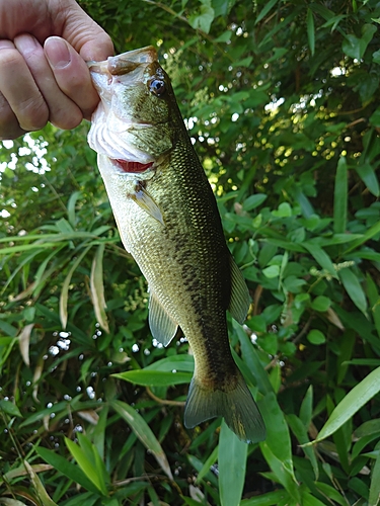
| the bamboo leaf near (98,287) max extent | 0.110 metres |
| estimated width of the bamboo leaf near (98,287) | 0.017 metres |
